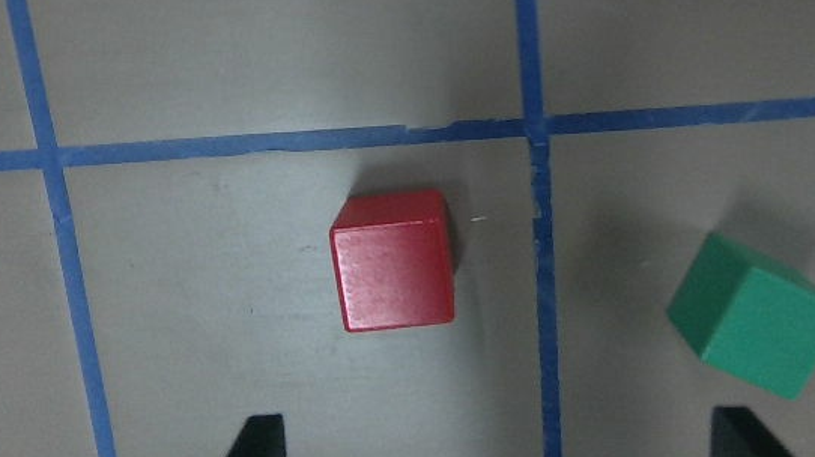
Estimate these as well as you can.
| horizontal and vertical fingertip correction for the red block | left by 3.1 cm, up by 2.2 cm |
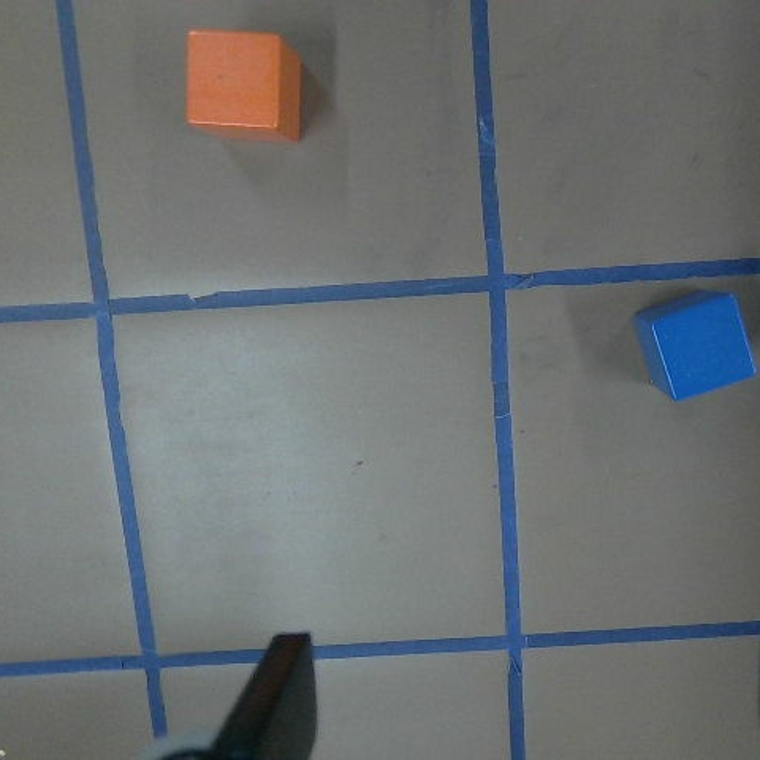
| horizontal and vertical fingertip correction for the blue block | right by 10.6 cm, up by 5.9 cm |
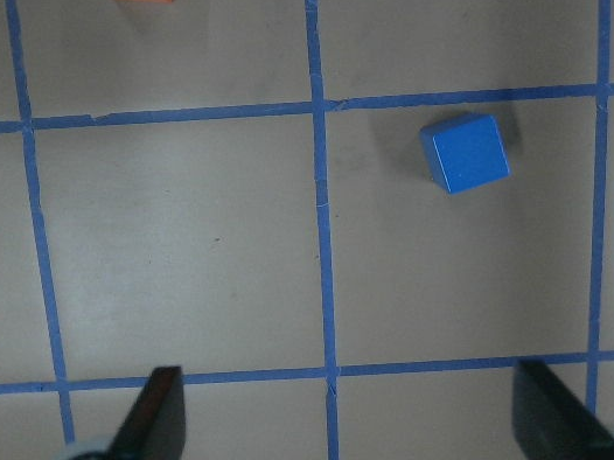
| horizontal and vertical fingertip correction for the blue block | right by 10.8 cm, up by 5.7 cm |
